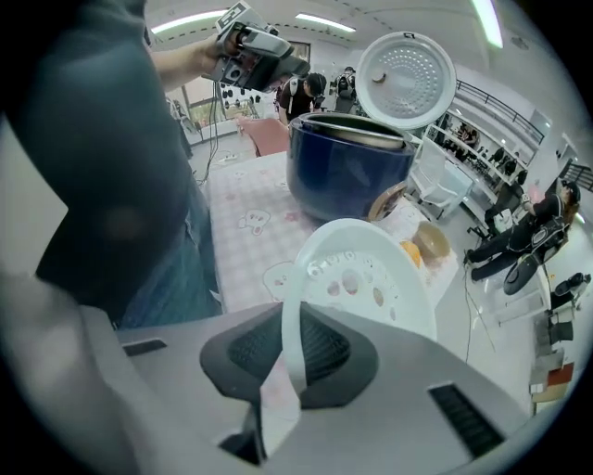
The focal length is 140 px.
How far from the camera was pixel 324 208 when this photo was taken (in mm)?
272

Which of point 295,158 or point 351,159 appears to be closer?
point 351,159

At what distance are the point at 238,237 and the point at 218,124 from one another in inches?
176.17

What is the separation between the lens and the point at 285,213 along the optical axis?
38.7 cm

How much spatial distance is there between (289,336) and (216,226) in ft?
1.180

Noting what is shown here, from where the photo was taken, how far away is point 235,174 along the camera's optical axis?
1.683 ft

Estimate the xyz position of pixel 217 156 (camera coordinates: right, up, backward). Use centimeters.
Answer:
(-161.8, 162.9, -242.6)

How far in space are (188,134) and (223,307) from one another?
15.574 ft

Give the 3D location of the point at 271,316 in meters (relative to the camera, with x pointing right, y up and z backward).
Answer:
(-0.017, -0.055, -0.087)

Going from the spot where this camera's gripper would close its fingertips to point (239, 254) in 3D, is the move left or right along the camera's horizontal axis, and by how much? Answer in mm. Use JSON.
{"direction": "left", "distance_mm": 126}

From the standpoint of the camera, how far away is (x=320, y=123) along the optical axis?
0.189 meters

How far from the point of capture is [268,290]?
0.878 ft

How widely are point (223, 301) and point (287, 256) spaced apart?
16.8cm

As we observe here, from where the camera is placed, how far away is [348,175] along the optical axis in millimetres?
209

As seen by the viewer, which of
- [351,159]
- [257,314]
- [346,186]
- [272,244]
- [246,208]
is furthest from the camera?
[246,208]

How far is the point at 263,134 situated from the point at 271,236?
46.26 inches

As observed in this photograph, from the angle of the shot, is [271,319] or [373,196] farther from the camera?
[373,196]

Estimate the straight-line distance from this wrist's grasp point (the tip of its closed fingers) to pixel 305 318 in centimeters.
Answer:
2.0

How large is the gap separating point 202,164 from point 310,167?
303.3cm

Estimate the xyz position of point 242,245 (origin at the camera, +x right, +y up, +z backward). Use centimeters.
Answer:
(-13.1, -2.4, -32.8)

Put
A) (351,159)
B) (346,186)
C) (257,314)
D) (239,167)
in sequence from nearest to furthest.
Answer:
(257,314)
(351,159)
(346,186)
(239,167)

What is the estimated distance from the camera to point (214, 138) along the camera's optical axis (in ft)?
10.370

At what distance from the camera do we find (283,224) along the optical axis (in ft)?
1.194

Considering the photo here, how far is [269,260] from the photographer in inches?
12.05

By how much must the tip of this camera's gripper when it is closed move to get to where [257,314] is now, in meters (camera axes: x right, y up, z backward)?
(-0.019, 0.001, 0.023)

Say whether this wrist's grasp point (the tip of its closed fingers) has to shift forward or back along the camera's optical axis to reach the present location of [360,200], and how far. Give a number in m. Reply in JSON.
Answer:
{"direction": "forward", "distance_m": 0.129}
